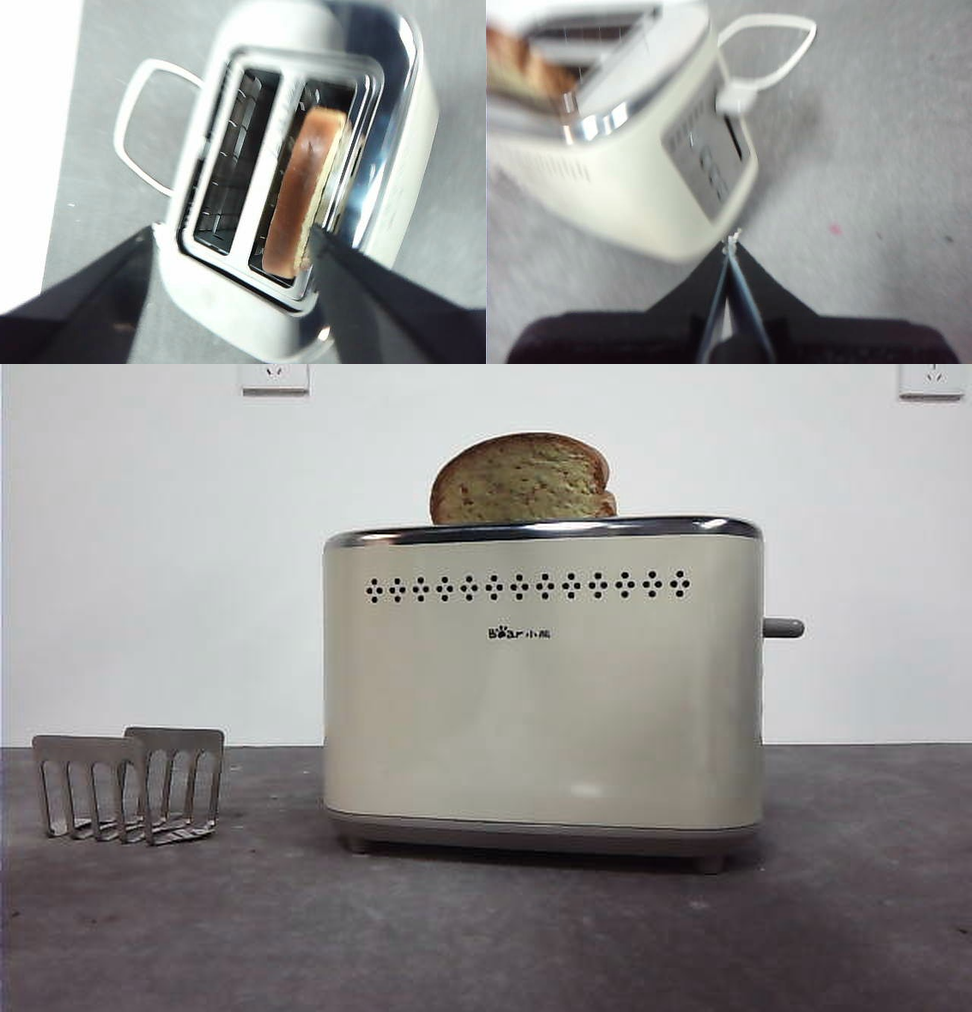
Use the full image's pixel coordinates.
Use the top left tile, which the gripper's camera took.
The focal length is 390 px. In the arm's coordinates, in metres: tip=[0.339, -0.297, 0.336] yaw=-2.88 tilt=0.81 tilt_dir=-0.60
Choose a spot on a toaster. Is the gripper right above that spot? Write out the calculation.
Toaster: pixel (397, 168)
Spot straight below the gripper: (376, 240)
Offset right in the picture ≈ 0.024 m
Offset up in the picture ≈ 0.046 m
Picture right, in the arm's axes = (cos(yaw), sin(yaw)) = (cos(-2.88), sin(-2.88)) = (-0.966, -0.259)
Picture up, in the arm's axes = (-sin(yaw), cos(yaw)) = (0.259, -0.966)
Move = offset right × picture right + offset up × picture up = 0.024 × (-0.966, -0.259) + 0.046 × (0.259, -0.966) = (-0.011, -0.051) m
Target = tip + move = (0.339, -0.297) + (-0.011, -0.051) = (0.328, -0.348) m
Length of the move = √((-0.011)² + (-0.051)²) = 0.052 m
Lined up (within 0.02 m)? 0.052 ≥ 0.02, so no
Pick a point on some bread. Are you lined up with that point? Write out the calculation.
Bread: pixel (306, 193)
Spot straight below the gripper: (376, 240)
Offset right in the picture ≈ -0.017 m
Offset up in the picture ≈ 0.027 m
Picture right, in the arm's axes = (cos(yaw), sin(yaw)) = (cos(-2.88), sin(-2.88)) = (-0.966, -0.259)
Picture up, in the arm's axes = (-sin(yaw), cos(yaw)) = (0.259, -0.966)
Move = offset right × picture right + offset up × picture up = -0.017 × (-0.966, -0.259) + 0.027 × (0.259, -0.966) = (0.023, -0.022) m
Target = tip + move = (0.339, -0.297) + (0.023, -0.022) = (0.362, -0.319) m
Length of the move = √(0.023² + (-0.022)²) = 0.032 m
Lined up (within 0.02 m)? 0.032 ≥ 0.02, so no
